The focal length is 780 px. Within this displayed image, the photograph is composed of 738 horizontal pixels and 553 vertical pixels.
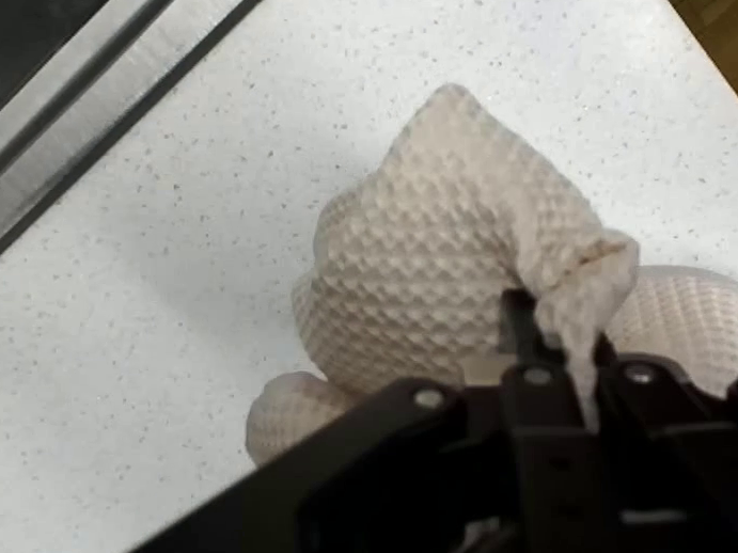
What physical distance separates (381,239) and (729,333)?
0.268ft

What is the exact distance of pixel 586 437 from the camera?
0.337 feet

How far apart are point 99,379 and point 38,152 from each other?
13.1 centimetres

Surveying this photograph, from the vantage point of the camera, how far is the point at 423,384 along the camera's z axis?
0.123m

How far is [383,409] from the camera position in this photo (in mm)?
118

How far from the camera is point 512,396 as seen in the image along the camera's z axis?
0.122 meters

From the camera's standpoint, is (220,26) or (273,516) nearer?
(273,516)

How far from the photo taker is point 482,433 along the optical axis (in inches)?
4.78

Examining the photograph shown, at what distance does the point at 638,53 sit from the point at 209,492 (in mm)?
346

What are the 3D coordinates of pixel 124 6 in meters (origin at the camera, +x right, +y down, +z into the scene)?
(-0.120, -0.133, 0.391)

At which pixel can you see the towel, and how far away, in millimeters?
[419,245], 176 millimeters

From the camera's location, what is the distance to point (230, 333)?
17.40 inches

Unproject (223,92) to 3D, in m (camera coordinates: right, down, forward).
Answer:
(-0.073, -0.094, 0.400)

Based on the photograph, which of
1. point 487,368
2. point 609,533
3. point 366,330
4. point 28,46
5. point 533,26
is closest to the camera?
point 609,533

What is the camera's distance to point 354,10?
38.7 centimetres

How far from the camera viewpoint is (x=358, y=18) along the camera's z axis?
1.274 ft

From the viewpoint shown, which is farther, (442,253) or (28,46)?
(28,46)

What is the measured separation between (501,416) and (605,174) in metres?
0.318
